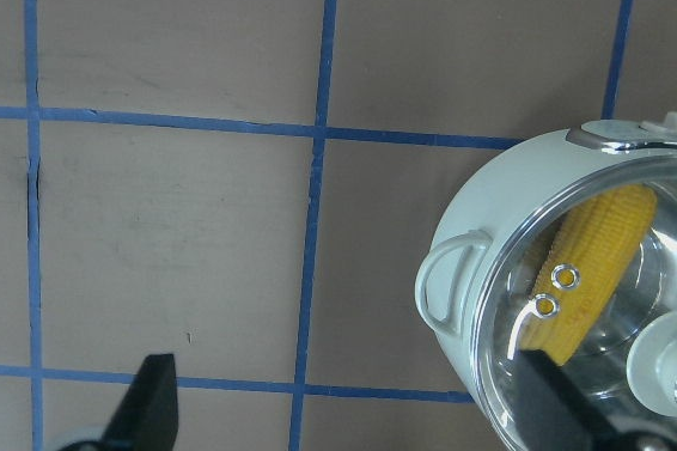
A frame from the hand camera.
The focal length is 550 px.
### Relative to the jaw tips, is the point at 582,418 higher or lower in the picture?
lower

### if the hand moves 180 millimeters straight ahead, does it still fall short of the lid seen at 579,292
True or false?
true

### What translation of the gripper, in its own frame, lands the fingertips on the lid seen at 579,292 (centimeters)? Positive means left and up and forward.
-19.0, -5.8, 23.1

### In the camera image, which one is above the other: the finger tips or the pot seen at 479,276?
the pot seen at 479,276

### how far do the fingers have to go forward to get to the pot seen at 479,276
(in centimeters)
18.8

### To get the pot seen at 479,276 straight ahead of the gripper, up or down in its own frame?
down

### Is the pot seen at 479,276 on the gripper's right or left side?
right

